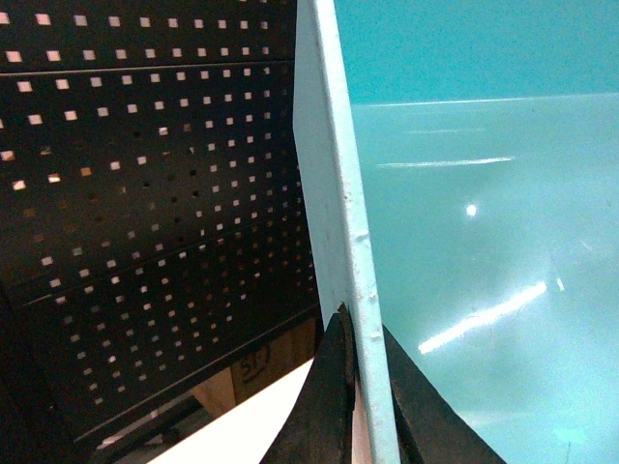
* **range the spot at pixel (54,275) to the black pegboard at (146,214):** 5.5 inches.
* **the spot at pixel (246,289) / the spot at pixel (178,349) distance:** 6.2 inches.
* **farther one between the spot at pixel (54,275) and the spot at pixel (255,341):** The spot at pixel (255,341).
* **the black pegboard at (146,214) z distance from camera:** 22.2 inches.
